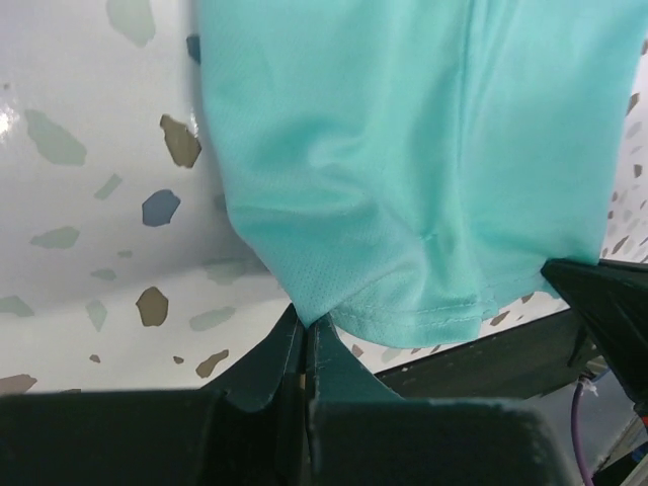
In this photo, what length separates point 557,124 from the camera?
20.7cm

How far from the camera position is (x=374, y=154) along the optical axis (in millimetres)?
168

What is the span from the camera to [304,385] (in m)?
0.078

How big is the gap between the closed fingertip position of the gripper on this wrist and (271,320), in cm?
5.7

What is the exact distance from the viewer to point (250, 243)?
0.147 m

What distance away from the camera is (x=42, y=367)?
15.5 cm

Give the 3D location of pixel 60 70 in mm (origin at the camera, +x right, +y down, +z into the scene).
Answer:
(-78, -51, 112)

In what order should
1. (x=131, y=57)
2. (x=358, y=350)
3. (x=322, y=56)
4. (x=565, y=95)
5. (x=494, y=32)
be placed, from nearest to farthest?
(x=131, y=57) → (x=322, y=56) → (x=494, y=32) → (x=565, y=95) → (x=358, y=350)

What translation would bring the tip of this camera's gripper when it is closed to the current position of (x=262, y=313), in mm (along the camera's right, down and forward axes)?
(-25, 9, 46)

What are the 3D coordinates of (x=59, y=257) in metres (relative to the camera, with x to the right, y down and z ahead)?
(-0.096, 0.004, 0.138)

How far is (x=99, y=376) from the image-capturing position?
0.169m

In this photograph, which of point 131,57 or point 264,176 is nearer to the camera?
point 131,57

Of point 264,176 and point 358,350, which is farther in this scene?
point 358,350

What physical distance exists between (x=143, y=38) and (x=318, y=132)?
6.4 cm

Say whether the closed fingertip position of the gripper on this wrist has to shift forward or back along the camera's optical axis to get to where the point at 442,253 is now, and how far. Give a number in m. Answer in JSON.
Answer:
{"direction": "forward", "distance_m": 0.044}

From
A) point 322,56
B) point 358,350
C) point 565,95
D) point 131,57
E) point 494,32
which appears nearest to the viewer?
point 131,57

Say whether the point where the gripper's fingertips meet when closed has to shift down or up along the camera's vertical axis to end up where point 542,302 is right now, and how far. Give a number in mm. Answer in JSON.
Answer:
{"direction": "down", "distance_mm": 23}

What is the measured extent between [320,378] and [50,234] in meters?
0.111

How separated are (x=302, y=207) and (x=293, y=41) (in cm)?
5.9

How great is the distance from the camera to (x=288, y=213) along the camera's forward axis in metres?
0.151

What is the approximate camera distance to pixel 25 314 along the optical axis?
14.2cm

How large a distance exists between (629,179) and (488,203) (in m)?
0.167

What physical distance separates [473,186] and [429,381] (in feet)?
0.544

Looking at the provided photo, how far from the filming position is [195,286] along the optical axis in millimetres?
169

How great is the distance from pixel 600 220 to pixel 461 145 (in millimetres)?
97

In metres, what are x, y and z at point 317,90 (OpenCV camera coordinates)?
(-0.005, -0.058, 0.147)

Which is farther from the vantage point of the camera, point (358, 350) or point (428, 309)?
point (358, 350)
